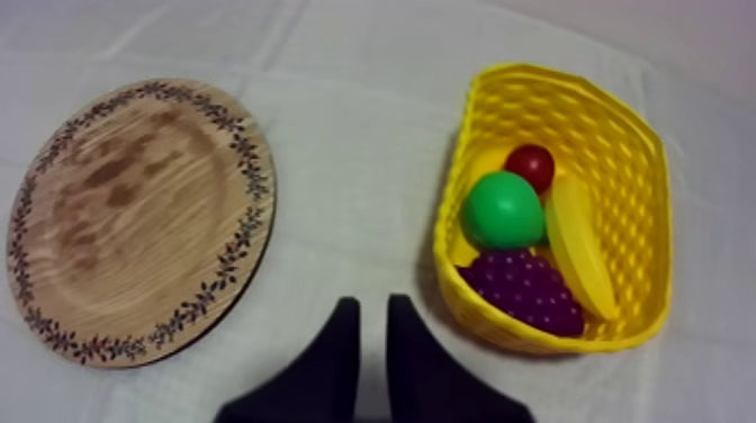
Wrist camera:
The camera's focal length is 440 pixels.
**Question:** If this photo were flipped top-to-bottom, on which side would the small red fruit at (531,164) appear, left or right?
**Answer:** right

**Question:** If I flick the green fruit at (503,210) sideways toward whichever left-or-right border of the image is farthest, does it go left or right?
**Answer:** left

**Question:** Which way should the wrist camera pan, left or right, to bring the green fruit at (503,210) to the middle of the image?
**Answer:** right

